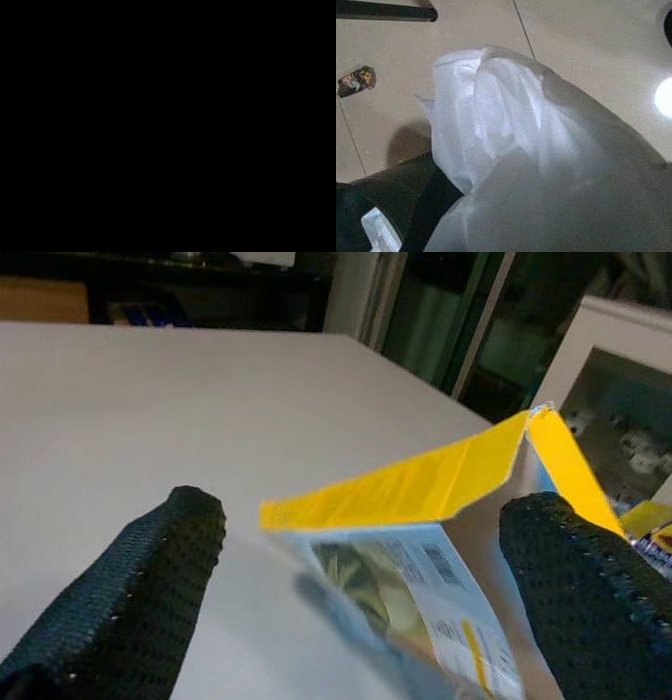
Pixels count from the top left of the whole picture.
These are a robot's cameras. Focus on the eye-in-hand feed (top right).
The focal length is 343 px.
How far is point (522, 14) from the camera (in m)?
0.611
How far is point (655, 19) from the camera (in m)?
0.518
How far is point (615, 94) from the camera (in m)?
0.566
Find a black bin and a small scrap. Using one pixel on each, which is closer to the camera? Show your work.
Black bin: at (337, 225), depth ≈ 70.3 cm
Small scrap: at (355, 79), depth ≈ 83.2 cm
Comparison: 70.3 < 83.2
Answer: black bin
